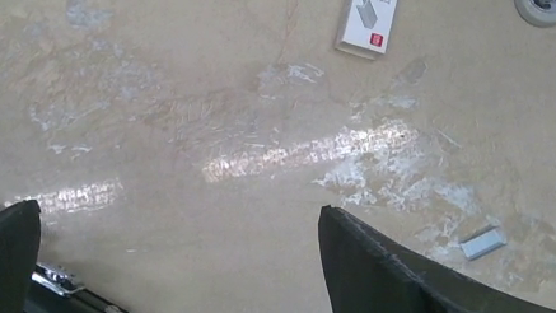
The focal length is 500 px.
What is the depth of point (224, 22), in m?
0.351
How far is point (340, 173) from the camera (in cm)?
33.1
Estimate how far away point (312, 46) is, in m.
0.348
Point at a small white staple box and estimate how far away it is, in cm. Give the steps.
Pixel: (364, 34)
Edges: (348, 11), (392, 23)
Size in pixels = sqrt((392 - 348)**2 + (23 - 11)**2) = 46 px
Real size ~ 3.1 cm
Distance = focal length * real size / size in pixels = 500 * 3.1 / 46 = 33.7 cm
